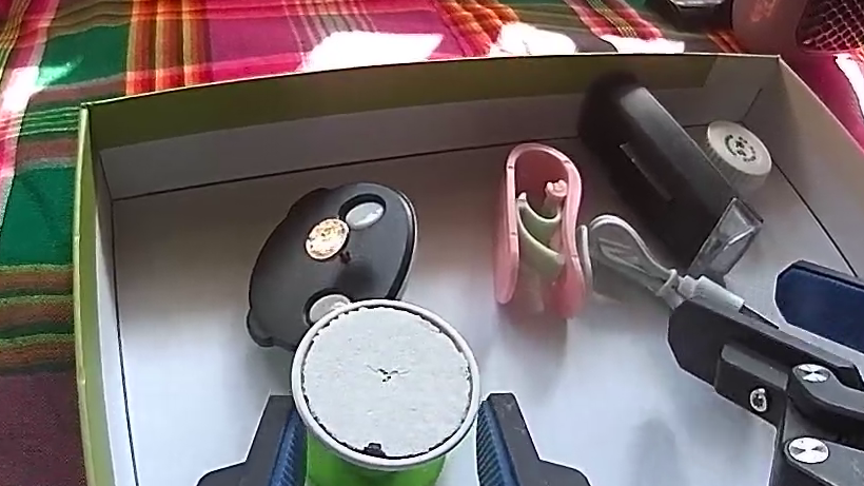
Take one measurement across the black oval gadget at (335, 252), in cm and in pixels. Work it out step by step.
True size ≈ 4.3 cm
Edges: (249, 297), (413, 213)
Size in the image = √((413 - 249)² + (297 - 213)²) = 184 px
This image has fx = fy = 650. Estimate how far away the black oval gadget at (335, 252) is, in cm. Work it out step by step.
Depth = focal length · true size / size in the image = 650 · 4.3 / 184 = 15.2 cm
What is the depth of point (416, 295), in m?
0.164
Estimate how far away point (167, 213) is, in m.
0.170
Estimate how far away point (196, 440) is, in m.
0.133
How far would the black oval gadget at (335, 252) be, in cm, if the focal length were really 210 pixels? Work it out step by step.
Depth = focal length · true size / size in the image = 210 · 4.3 / 184 = 4.9 cm
